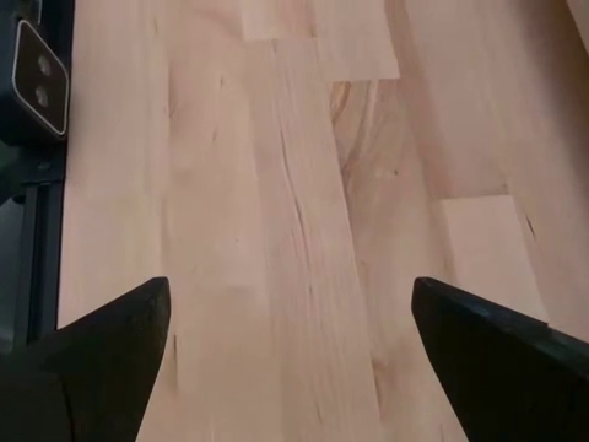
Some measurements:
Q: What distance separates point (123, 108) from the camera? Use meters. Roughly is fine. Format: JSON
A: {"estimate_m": 0.22}
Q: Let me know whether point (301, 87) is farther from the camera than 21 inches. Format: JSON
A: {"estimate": false}
